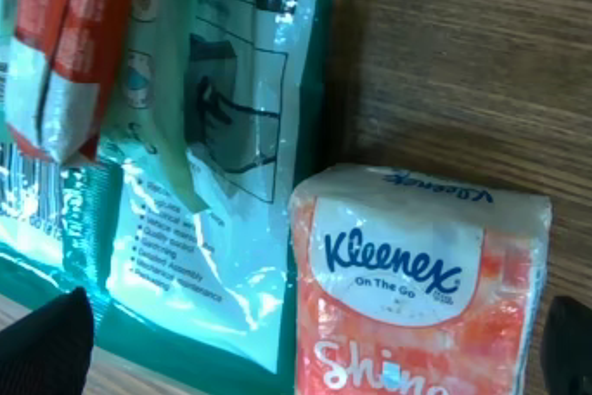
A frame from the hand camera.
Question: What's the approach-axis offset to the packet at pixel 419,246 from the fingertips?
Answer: 2.1 cm

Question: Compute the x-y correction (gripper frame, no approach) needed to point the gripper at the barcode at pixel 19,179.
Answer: 9.9 cm to the left / 2.5 cm down

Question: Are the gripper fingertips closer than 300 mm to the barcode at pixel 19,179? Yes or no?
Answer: yes

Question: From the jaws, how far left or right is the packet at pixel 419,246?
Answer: 2.1 cm to the right

